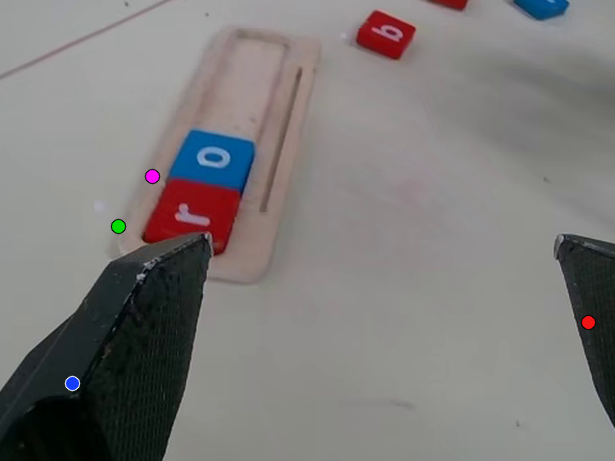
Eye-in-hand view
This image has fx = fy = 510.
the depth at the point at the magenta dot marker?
213 mm
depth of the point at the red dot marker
89 mm
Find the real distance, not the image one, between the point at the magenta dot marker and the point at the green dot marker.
28 mm
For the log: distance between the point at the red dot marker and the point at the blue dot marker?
83 mm
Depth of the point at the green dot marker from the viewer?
196 mm
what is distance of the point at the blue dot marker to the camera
59 mm
